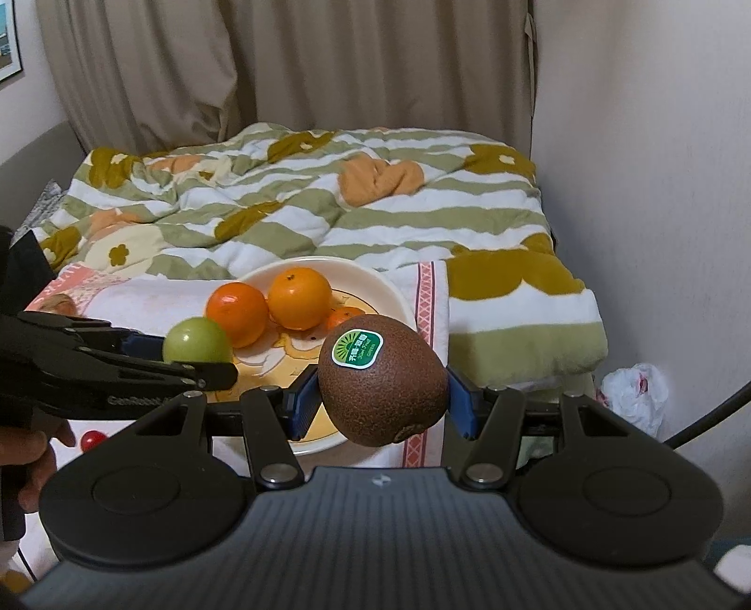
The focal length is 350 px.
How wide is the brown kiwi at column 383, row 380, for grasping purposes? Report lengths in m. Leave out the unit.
0.045
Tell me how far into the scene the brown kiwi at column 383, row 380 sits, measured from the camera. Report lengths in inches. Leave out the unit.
4.5
